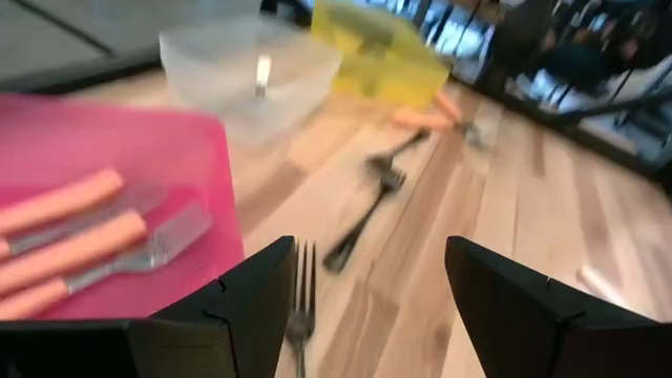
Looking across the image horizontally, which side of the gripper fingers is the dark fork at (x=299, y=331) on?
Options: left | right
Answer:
left
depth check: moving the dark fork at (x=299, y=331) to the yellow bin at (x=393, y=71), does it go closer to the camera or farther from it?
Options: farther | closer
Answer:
farther
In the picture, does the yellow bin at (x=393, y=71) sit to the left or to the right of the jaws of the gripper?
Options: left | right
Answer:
right
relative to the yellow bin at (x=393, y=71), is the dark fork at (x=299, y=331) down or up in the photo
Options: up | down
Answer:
down
